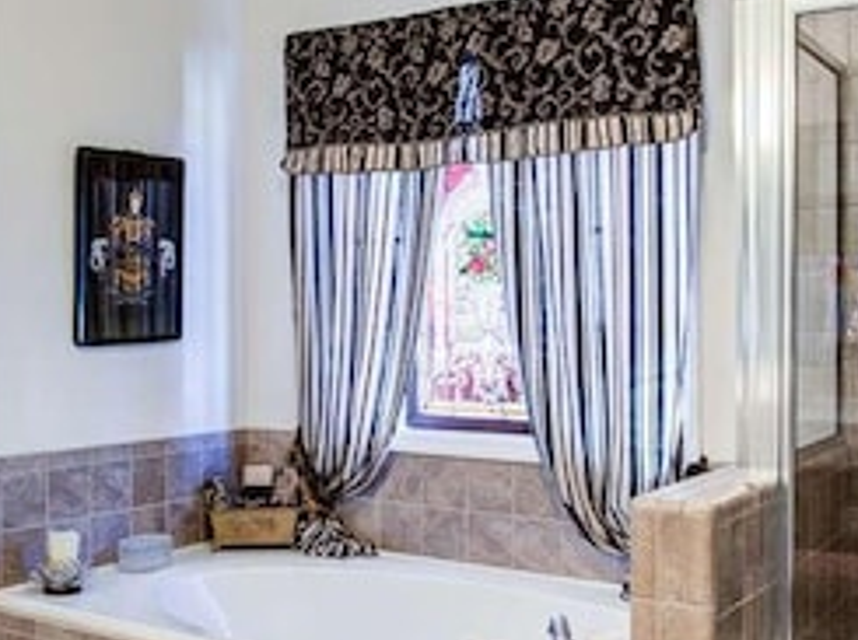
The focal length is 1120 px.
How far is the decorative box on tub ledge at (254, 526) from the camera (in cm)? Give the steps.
Opposite edges: (205, 526), (299, 528)
Physical span ≈ 30.7 cm
Span in pixels = √((299 − 205)² + (528 − 526)²) = 94 px
Distance = focal length × physical span / span in pixels = 1120 × 30.7 / 94 = 365.8 cm
